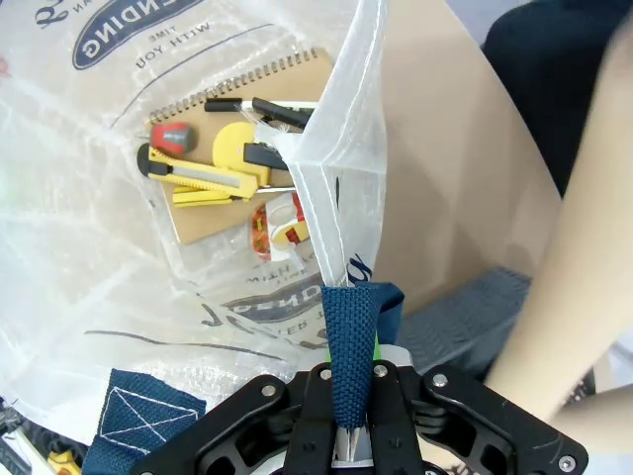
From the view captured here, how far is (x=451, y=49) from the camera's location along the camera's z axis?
322 mm

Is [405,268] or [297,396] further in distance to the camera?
[405,268]

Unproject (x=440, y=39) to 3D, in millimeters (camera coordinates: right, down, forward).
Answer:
(137, -221, 322)

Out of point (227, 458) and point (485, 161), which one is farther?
point (485, 161)

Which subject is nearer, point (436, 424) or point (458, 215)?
point (436, 424)

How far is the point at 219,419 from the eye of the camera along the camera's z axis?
0.284ft

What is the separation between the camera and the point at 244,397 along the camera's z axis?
95mm

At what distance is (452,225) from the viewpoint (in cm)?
35.0

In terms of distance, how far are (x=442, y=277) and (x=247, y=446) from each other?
312mm

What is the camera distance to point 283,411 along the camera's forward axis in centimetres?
9.5

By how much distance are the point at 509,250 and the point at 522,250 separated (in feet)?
0.052

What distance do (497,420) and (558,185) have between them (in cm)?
35.5

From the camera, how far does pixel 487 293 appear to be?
31.4cm

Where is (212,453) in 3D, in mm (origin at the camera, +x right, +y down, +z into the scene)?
(-25, 51, 77)

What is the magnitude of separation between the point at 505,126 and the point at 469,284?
171 millimetres

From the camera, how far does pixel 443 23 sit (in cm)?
31.8

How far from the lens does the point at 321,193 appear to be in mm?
99
